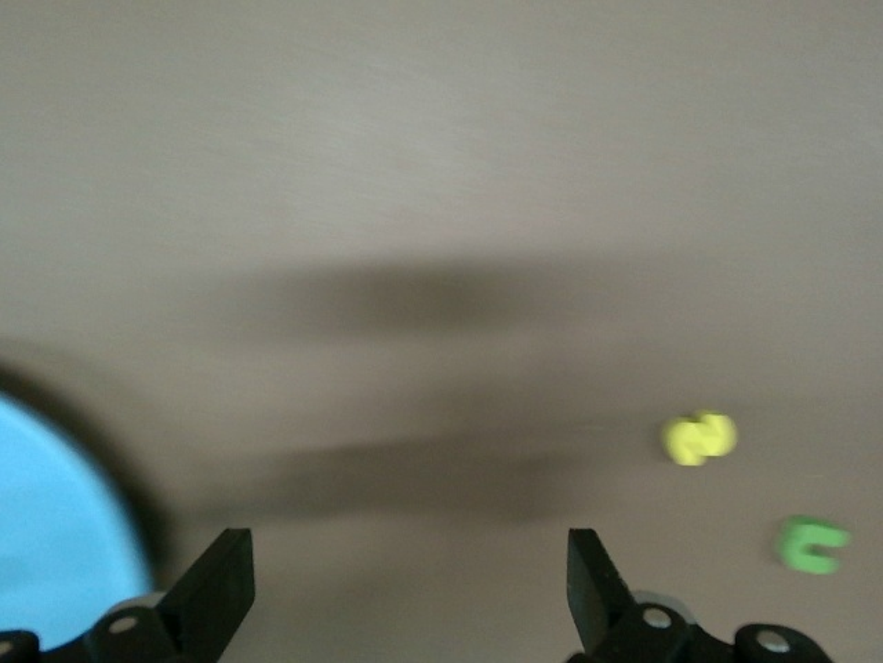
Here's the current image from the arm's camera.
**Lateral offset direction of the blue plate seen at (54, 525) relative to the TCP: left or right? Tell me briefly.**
I'd say left.

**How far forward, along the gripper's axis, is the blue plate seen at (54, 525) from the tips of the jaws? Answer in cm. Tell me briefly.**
Roughly 4.8 cm.

